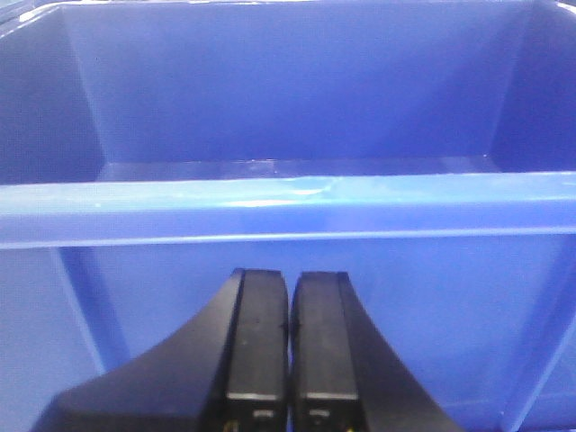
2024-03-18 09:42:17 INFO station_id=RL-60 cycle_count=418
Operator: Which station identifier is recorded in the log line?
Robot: The recorded station identifier is RL-60.
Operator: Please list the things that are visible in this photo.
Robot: A blue bin and black gripper fingers.
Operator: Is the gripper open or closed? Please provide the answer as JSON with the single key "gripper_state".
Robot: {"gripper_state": "closed"}
Operator: Depth to the bin at pixel x=288, y=202, please. Report lengths in mm. Answer in a sentence.
Robot: Its depth is about 140 mm.
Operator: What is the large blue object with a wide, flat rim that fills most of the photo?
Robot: It is an empty blue bin.
